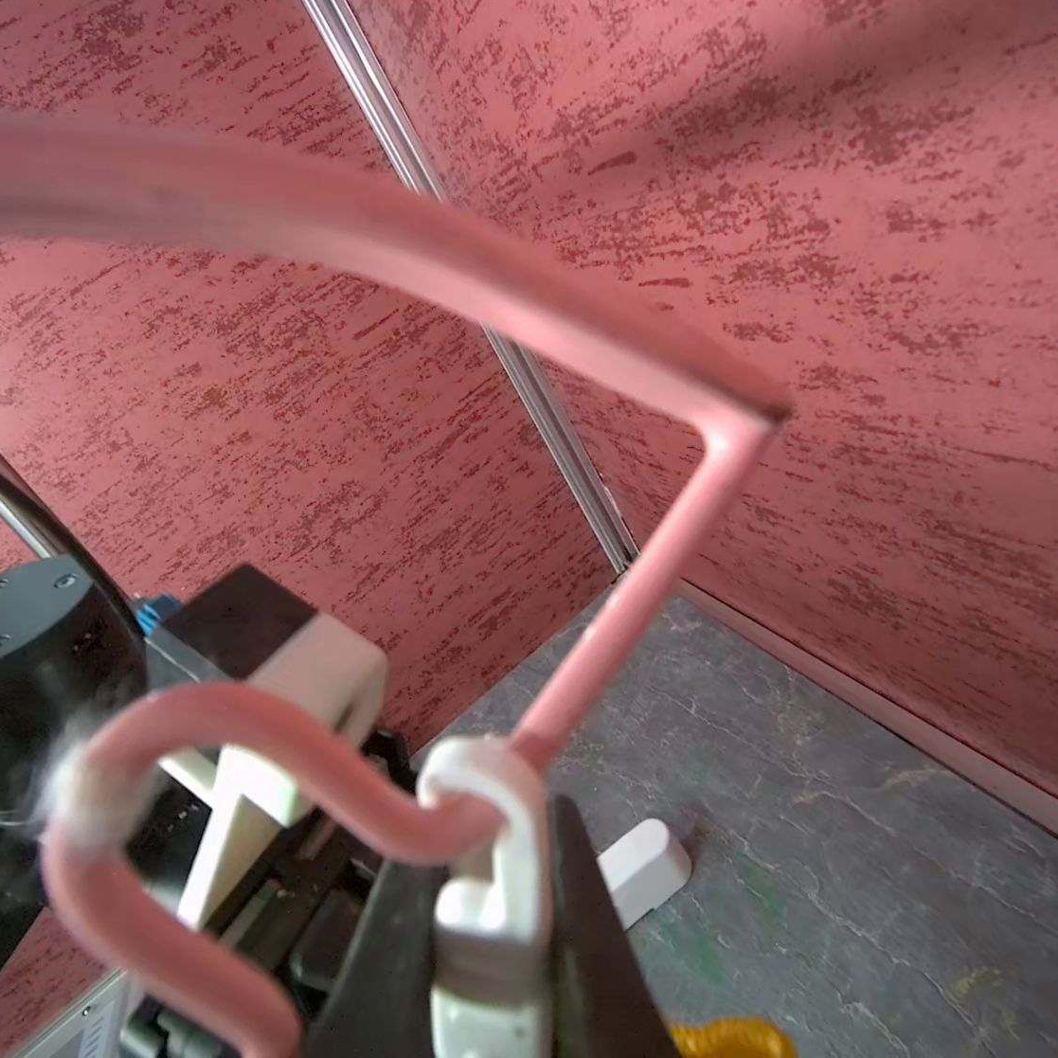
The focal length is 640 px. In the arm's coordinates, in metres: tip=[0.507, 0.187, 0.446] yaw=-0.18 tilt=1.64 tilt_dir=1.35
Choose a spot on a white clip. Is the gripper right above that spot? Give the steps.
White clip: at (490, 989)
Going straight down, the gripper lands at: (499, 840)
Offset right in the image ≈ 0.001 m
Offset up in the image ≈ -0.020 m
Image right, in the arm's axes = (cos(yaw), sin(yaw)) = (cos(-0.18), sin(-0.18)) = (0.984, -0.179)
Image up, in the arm's axes = (-sin(yaw), cos(yaw)) = (0.179, 0.984)
Move = offset right * image right + offset up * image up = 0.001 * (0.984, -0.179) + (-0.020) * (0.179, 0.984) = (-0.003, -0.020) m
Goal = tip + move = (0.507, 0.187) + (-0.003, -0.020) = (0.504, 0.167) m
Distance to move = sqrt((-0.003)^2 + (-0.020)^2) = 0.02022 m
Lined up (within 0.02 m)? 0.02022 >= 0.02, so no
